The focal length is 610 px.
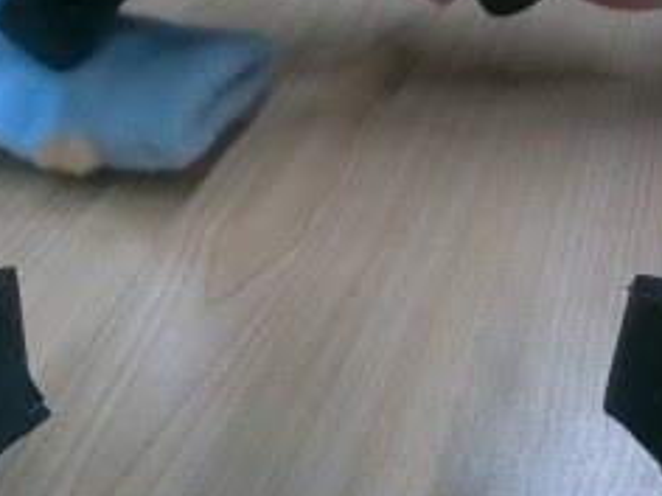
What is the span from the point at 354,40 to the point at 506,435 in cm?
15.8

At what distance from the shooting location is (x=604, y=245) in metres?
0.17

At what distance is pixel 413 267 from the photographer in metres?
0.16

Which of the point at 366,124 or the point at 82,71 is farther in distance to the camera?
the point at 366,124

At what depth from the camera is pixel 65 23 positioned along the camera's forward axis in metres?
0.16

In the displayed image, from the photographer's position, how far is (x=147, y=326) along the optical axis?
0.15 metres

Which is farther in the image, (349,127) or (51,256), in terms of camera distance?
(349,127)

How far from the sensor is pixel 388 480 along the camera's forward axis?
12.6 cm

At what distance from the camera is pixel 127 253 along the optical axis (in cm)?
16.3

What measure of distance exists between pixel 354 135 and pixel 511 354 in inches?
3.41

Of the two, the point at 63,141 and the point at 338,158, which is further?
the point at 338,158

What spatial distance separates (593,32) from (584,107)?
0.154 feet

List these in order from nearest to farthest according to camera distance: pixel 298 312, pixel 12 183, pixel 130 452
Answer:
pixel 130 452, pixel 298 312, pixel 12 183

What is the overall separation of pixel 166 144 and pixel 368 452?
0.09 m

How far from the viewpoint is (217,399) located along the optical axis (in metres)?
0.14

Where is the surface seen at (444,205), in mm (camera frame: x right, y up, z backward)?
(32, 12, -178)

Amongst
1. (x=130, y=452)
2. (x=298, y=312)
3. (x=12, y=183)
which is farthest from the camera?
(x=12, y=183)

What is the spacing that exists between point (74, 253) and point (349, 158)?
0.283ft

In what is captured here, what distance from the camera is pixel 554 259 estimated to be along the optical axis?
0.17 meters

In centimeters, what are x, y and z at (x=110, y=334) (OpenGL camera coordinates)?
(-5.5, -2.2, -14.6)

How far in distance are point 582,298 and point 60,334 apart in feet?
0.43

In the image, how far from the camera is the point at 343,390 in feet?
0.46

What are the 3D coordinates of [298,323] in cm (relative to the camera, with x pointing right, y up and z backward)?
(-0.8, -1.9, -15.0)
